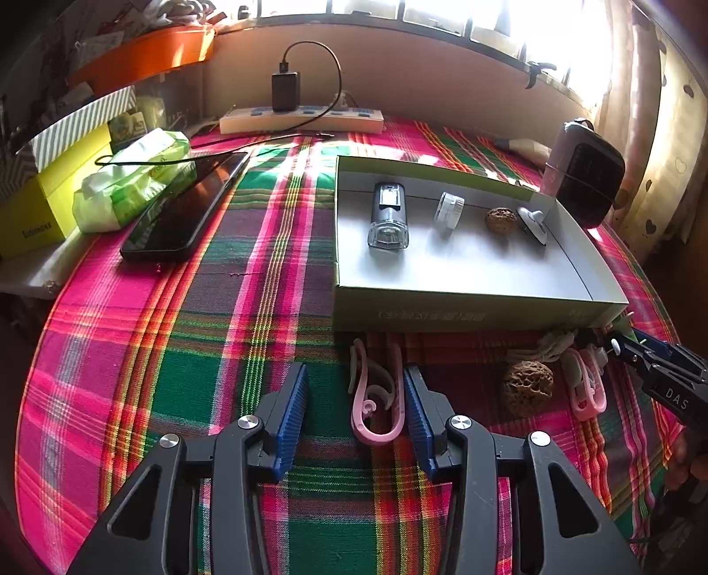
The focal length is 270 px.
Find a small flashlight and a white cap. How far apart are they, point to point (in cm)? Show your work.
Small flashlight: pixel (387, 232), depth ≈ 17.3 cm
White cap: pixel (448, 212), depth ≈ 19.2 cm
Difference across the image ≈ 5.6 cm
Depth difference = 19.2 − 17.3 = 1.9 cm
Distance = √(difference across the image² + depth difference²) = √(5.6² + 1.9²) = 5.9 cm
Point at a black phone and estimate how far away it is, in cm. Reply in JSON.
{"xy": [168, 232], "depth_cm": 16.8}
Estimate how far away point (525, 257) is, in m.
0.203
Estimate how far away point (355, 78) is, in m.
0.401
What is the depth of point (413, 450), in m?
0.108
